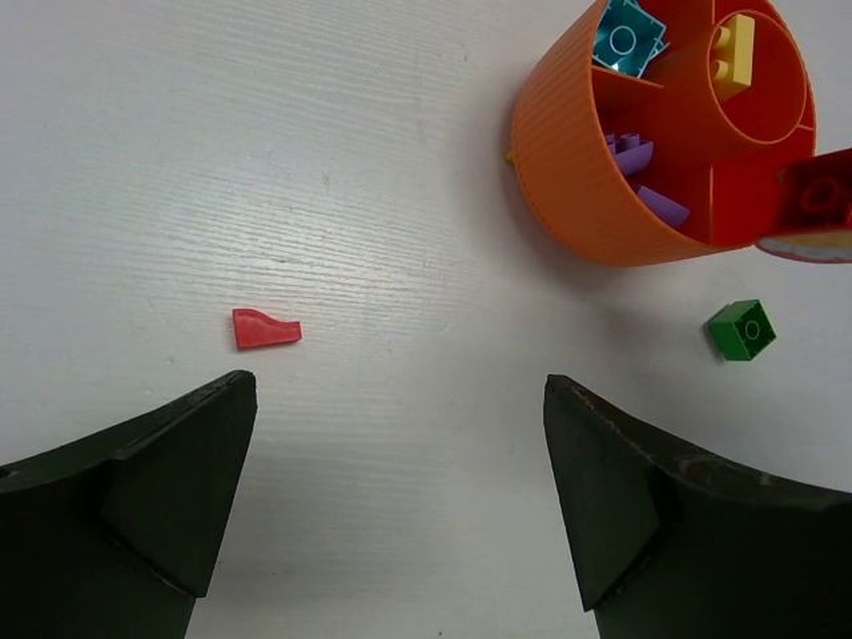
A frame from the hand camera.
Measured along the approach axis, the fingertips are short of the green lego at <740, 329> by 5.7 in.
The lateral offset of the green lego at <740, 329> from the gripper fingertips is 9.0 in to the right.
